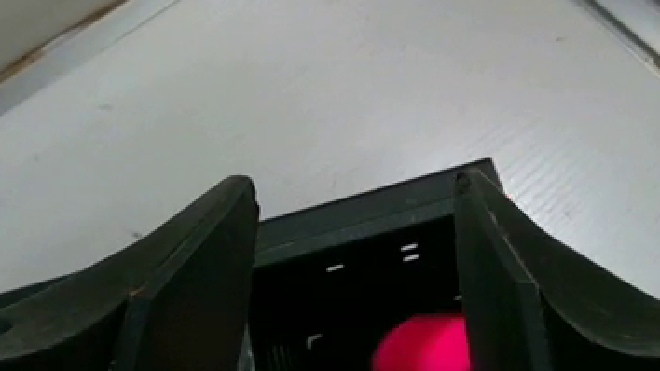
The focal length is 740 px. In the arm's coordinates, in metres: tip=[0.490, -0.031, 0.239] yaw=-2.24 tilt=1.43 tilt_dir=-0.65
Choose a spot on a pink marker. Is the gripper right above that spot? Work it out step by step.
Pink marker: at (420, 355)
Where the gripper would land: (406, 320)
Gap right in the image ≈ 0.005 m
Gap up in the image ≈ -0.013 m
Image right, in the arm's axes = (cos(yaw), sin(yaw)) = (cos(-2.24), sin(-2.24)) = (-0.620, -0.784)
Image up, in the arm's axes = (-sin(yaw), cos(yaw)) = (0.784, -0.620)
Move = gap right * image right + gap up * image up = 0.005 * (-0.620, -0.784) + (-0.013) * (0.784, -0.620) = (-0.013, 0.004) m
Target = tip + move = (0.490, -0.031) + (-0.013, 0.004) = (0.477, -0.027) m
Distance to move = sqrt((-0.013)^2 + 0.004^2) = 0.014 m
Lined up (within 0.02 m)? 0.014 < 0.02, so yes
